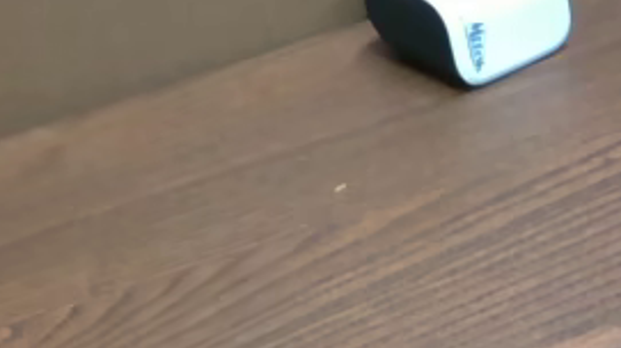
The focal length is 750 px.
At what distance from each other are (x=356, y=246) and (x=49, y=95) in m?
0.334

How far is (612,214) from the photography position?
386mm

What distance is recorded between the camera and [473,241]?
0.386 m

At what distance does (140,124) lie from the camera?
1.870 feet

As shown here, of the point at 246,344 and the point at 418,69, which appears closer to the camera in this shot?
the point at 246,344

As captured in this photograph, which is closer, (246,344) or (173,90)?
(246,344)

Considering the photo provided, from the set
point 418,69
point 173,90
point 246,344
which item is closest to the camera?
point 246,344

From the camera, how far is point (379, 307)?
35.7cm

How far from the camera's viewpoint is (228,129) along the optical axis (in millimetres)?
533

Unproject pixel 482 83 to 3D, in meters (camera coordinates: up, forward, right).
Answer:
(0.058, 0.513, 0.106)

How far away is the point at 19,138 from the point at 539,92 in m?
0.391

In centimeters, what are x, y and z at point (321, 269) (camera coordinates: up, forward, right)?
(-4.8, 38.5, 0.4)

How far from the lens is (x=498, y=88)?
50.9 centimetres

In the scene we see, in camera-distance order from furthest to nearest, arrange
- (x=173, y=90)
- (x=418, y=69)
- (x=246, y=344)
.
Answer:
1. (x=173, y=90)
2. (x=418, y=69)
3. (x=246, y=344)

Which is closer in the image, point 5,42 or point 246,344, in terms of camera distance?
point 246,344

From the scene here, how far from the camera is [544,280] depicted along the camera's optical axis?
35.5cm

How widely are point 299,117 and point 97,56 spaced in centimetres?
19.2

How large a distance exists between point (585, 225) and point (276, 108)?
23.5 centimetres

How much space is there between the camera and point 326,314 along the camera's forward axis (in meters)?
0.357

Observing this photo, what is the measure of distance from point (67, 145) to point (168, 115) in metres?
0.083

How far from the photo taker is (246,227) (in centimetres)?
42.8

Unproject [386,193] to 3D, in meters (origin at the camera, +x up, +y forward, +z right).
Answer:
(-0.011, 0.433, 0.039)

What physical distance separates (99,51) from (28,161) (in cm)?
11.2
